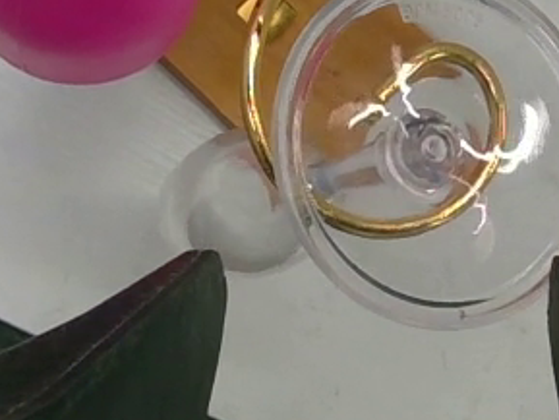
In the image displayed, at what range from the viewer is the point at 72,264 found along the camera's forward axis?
480 millimetres

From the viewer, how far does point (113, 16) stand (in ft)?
0.82

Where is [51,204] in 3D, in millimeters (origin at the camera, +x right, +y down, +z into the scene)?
(-120, -4, 478)

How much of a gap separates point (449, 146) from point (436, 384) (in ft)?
1.29

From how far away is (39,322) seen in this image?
47.5 cm

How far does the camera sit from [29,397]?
0.288ft

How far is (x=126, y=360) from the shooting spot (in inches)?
4.10

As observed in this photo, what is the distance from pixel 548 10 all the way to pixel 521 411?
0.872 feet

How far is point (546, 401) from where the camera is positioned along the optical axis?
1.735 ft

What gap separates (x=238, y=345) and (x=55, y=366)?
0.40 metres

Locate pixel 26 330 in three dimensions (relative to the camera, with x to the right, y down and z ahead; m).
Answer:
(-0.132, 0.063, 0.474)

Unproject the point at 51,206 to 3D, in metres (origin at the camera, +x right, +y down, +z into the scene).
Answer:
(-0.120, -0.003, 0.478)

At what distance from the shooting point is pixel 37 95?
479mm

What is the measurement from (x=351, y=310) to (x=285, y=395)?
0.06 meters

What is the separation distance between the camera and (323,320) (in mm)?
505

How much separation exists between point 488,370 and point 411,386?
53 millimetres

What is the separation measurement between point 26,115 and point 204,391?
0.37 meters

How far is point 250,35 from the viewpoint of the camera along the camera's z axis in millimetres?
388
